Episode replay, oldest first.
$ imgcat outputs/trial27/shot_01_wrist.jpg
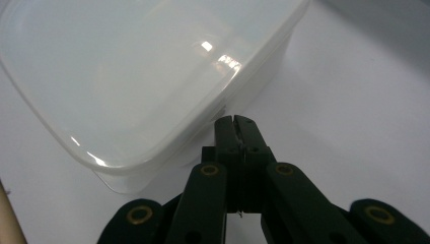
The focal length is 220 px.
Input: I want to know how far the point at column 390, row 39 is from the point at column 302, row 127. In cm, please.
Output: about 8.0 cm
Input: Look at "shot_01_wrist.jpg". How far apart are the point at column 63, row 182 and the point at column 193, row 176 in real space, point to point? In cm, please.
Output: about 12.8 cm
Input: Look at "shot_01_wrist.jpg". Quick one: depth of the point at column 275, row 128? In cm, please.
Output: about 13.7 cm
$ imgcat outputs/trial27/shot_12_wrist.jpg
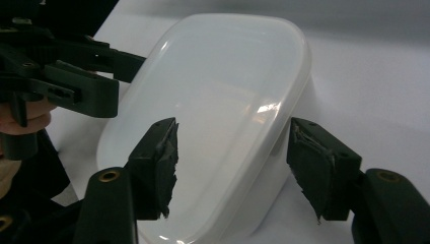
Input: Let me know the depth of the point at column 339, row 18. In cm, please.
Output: about 16.5 cm
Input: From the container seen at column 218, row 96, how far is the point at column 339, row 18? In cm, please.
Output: about 12.5 cm
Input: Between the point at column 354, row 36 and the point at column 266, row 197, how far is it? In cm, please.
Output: about 12.7 cm
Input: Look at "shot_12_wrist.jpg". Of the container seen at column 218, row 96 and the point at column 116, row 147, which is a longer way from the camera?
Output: the point at column 116, row 147
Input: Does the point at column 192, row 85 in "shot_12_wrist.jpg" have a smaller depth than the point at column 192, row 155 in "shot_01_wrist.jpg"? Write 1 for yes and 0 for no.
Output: 1
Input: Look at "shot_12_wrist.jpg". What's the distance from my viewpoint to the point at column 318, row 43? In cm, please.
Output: about 16.6 cm
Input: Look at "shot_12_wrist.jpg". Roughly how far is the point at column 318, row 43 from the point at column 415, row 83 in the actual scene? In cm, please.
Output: about 6.7 cm
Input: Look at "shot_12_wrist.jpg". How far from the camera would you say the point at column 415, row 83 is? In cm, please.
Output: about 12.4 cm
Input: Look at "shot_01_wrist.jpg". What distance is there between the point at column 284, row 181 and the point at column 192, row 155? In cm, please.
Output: about 8.8 cm
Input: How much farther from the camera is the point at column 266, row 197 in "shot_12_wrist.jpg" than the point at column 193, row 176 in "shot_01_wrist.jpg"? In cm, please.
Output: 7.2 cm
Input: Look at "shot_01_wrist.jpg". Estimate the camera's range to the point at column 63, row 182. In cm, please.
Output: about 15.1 cm
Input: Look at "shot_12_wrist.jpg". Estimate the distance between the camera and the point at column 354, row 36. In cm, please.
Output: about 15.3 cm
